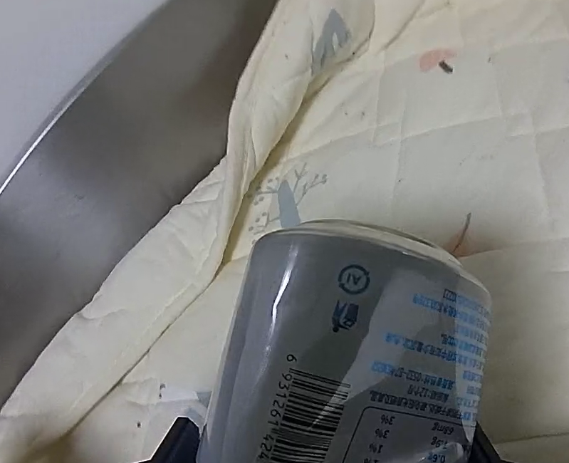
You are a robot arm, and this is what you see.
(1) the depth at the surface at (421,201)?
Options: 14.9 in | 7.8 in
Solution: 7.8 in
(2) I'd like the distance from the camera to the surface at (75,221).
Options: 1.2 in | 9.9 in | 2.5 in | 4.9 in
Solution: 9.9 in
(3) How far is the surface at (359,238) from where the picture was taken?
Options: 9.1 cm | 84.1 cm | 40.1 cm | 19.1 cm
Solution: 9.1 cm
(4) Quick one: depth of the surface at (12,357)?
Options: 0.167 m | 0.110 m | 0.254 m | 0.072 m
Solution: 0.254 m
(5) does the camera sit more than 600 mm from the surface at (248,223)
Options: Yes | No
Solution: No
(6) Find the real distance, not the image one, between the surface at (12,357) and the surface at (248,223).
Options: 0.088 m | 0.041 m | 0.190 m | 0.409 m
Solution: 0.190 m
